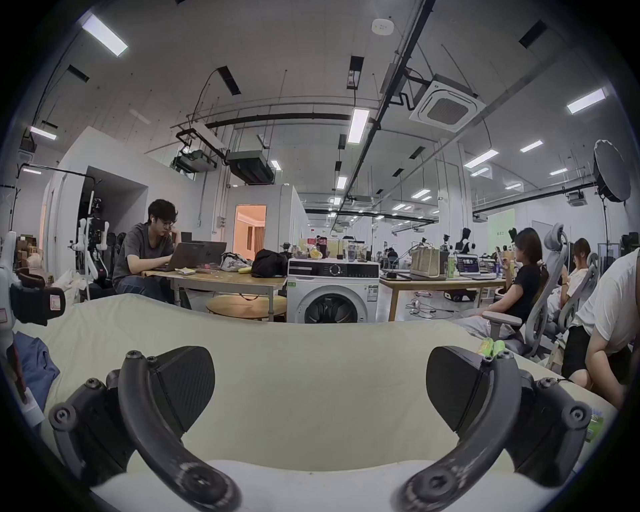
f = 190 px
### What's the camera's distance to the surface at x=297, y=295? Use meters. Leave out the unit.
1.16

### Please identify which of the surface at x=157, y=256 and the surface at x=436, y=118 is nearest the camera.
surface at x=157, y=256

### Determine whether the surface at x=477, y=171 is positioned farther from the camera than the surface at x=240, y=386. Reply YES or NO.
YES.

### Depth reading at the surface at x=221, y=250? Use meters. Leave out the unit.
1.41

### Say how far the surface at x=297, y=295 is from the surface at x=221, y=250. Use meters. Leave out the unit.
0.76

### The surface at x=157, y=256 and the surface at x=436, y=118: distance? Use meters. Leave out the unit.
4.18

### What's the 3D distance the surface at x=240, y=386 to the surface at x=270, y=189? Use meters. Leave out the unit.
6.30

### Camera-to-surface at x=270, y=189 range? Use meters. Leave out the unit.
5.95

